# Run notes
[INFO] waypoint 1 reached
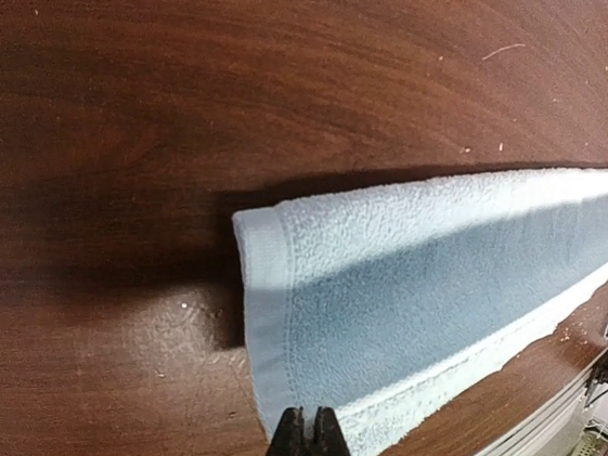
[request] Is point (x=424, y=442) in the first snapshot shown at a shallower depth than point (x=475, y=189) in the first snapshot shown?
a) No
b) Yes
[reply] a
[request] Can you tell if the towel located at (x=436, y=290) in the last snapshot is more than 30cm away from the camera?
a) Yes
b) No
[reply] b
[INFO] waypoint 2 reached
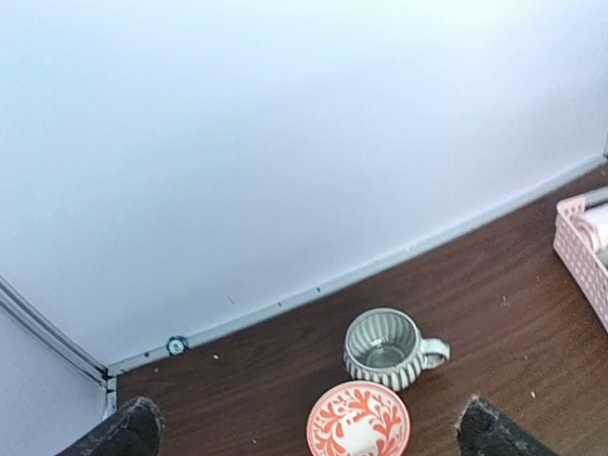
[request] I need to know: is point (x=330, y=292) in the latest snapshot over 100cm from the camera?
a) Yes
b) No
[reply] b
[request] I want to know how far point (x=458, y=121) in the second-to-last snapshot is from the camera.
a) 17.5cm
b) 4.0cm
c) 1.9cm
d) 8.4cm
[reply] a
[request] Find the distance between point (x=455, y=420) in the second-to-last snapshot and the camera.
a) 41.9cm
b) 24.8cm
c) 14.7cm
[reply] b
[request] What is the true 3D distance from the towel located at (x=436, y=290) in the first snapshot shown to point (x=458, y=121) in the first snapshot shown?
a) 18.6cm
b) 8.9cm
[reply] b
